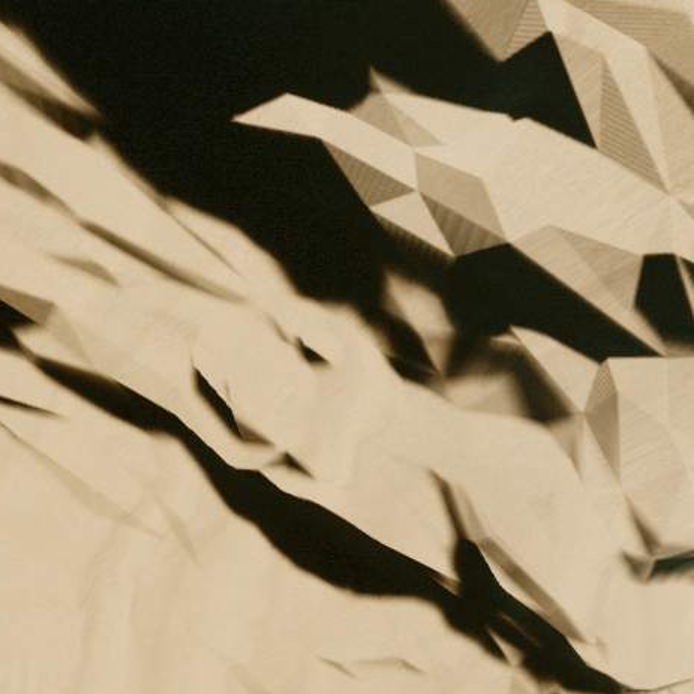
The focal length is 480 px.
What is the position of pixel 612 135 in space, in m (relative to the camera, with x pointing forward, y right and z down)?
(4.31, 2.34, -1.83)

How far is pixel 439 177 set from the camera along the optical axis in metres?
4.89

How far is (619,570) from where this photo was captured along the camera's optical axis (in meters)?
5.65

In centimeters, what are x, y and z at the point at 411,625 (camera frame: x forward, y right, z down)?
(691, 99, 429)

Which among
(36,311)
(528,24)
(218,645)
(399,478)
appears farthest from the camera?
(218,645)

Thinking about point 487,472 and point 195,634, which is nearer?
point 487,472

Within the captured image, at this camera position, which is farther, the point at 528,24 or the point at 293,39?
the point at 293,39

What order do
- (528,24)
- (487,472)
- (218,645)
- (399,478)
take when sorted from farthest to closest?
(218,645) → (399,478) → (487,472) → (528,24)

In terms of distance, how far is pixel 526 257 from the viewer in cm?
458

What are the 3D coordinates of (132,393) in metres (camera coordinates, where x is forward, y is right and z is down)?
(7.13, -3.11, 0.71)

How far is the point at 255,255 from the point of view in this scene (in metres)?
6.25

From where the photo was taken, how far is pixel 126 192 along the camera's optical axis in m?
6.17

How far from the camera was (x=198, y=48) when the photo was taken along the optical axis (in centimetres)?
517

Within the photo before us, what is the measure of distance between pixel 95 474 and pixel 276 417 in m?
3.36

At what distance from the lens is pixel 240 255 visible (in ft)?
20.5

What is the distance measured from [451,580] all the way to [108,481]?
17.4 ft

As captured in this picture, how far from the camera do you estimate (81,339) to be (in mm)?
6704

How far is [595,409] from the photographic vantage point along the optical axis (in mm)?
5104

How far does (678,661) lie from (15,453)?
10.3m

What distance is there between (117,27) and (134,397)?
4463 millimetres

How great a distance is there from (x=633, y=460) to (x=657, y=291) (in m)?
1.86

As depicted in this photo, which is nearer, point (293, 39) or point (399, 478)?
point (293, 39)

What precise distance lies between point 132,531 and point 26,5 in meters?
6.92
